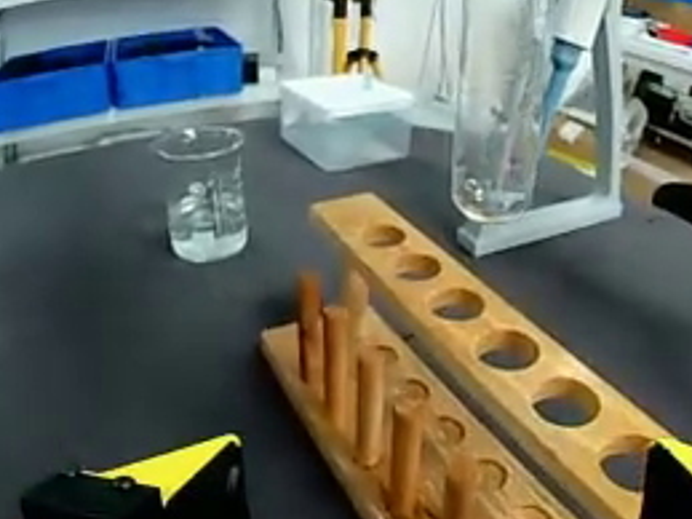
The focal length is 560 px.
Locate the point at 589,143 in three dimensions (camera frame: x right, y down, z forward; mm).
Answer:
(955, -467, 2058)

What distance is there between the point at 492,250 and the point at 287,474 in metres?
0.240

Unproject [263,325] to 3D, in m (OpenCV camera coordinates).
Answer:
(-0.051, 0.039, 0.340)

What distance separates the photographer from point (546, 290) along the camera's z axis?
0.364m

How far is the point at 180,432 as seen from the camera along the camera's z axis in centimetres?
26.4

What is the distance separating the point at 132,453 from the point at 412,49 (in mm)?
2593

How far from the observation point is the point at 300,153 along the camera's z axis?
59.6 cm

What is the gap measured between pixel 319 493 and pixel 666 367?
0.693 feet

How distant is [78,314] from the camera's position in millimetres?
348

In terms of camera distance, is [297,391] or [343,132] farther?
[343,132]

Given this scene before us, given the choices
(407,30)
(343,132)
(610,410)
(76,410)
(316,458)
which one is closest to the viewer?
(610,410)

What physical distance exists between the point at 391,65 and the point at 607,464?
8.337 feet

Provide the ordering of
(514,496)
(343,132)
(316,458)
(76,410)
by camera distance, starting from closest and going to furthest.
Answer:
(514,496) < (316,458) < (76,410) < (343,132)

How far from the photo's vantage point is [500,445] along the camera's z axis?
0.760ft

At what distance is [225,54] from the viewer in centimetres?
162.7

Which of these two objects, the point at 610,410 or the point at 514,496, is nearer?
the point at 610,410

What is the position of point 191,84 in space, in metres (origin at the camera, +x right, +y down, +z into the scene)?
(-0.491, -0.527, 1.637)

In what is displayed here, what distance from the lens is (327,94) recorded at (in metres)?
0.552

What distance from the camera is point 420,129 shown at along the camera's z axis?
0.662 metres

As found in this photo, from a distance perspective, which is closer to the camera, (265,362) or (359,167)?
(265,362)

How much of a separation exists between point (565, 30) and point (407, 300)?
7.99 inches

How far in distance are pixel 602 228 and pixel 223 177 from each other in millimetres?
308

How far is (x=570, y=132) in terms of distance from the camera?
211.2 cm
